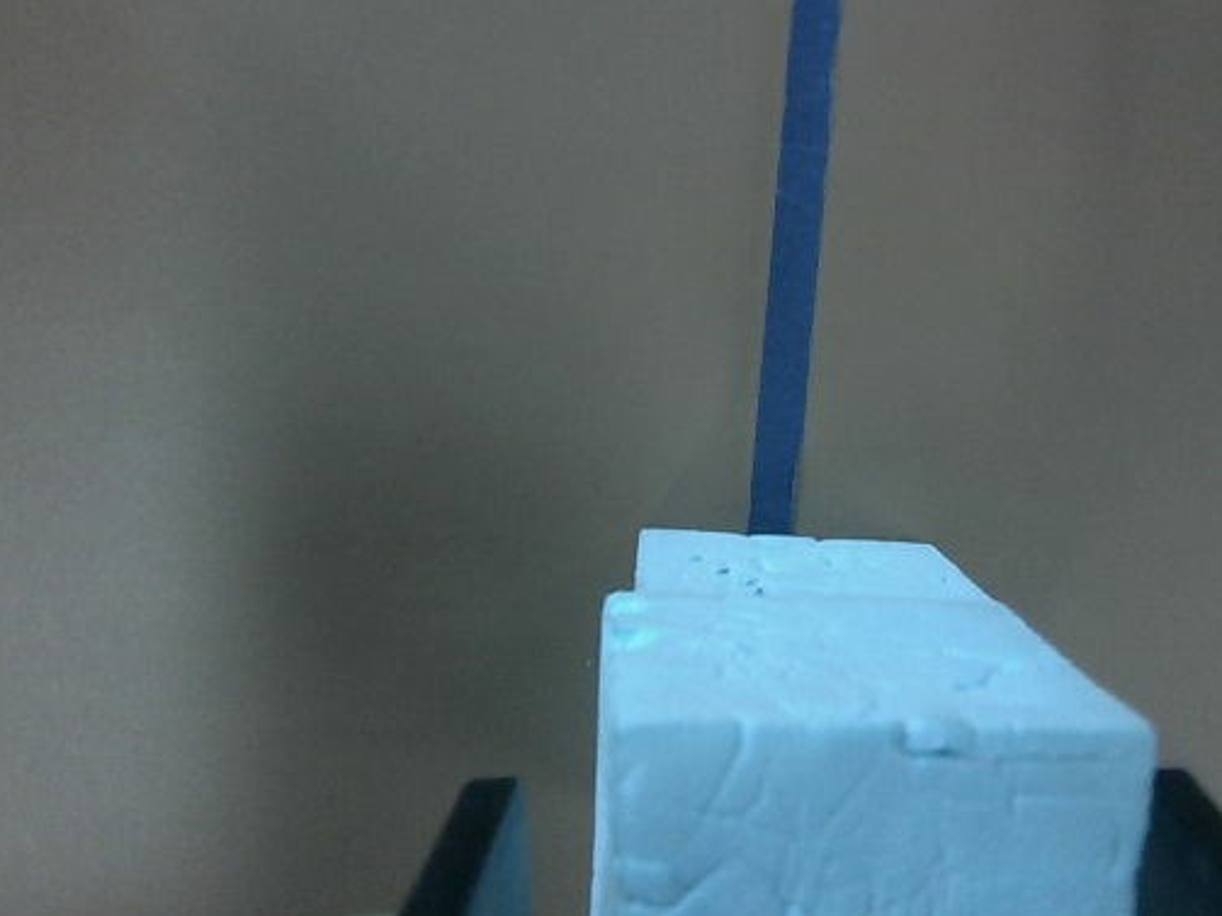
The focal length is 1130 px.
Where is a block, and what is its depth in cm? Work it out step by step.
Position in the image: (868, 790)
Edges: (598, 778), (1150, 778)
Size in pixels = 1150 − 598 = 552 px
Real size ≈ 7.0 cm
Distance from the camera = focal length × real size ÷ size in pixels = 1130 × 7.0 ÷ 552 = 14.3 cm
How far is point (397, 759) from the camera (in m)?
0.23
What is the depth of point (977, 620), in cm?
18.5
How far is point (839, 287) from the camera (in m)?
0.23
